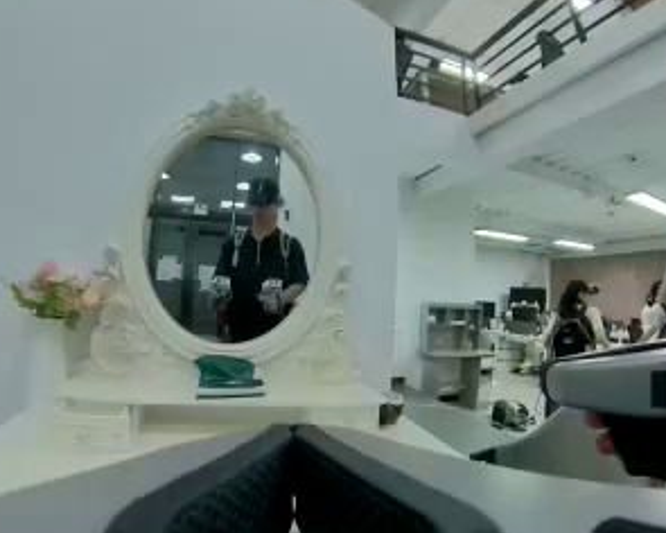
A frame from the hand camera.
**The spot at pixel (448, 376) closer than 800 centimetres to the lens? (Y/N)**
Y.

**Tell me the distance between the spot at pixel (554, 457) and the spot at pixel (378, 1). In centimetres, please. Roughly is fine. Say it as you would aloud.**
Four hundred sixty-one centimetres.

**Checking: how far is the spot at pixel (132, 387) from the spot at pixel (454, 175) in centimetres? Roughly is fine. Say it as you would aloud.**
Four hundred thirty-one centimetres.

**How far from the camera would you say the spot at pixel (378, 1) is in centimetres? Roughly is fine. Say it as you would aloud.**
Three hundred fifty-two centimetres.

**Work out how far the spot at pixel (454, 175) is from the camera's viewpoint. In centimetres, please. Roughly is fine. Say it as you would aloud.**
Four hundred twenty centimetres.

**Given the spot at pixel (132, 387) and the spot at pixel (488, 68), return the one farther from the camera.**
The spot at pixel (488, 68).

